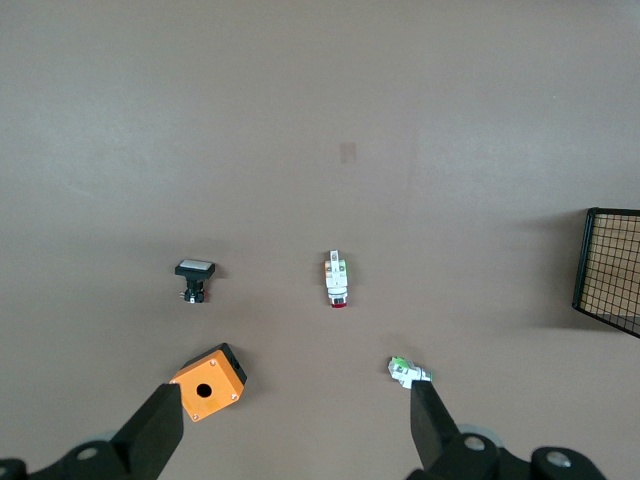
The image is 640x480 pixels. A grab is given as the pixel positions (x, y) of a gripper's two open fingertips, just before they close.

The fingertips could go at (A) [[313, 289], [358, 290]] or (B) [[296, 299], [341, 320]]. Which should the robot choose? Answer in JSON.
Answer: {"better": "A", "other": "misses"}

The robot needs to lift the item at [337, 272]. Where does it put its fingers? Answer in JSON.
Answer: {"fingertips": [[319, 278], [352, 278]]}

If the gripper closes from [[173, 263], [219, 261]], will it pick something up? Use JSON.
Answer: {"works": true}

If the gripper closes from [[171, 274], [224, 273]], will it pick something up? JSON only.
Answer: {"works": true}

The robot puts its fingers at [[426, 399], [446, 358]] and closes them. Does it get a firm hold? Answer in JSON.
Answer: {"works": false, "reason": "misses"}

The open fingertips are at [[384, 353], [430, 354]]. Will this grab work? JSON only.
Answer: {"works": false, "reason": "slips"}

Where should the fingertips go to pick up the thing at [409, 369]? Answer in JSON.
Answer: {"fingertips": [[393, 388], [409, 347]]}

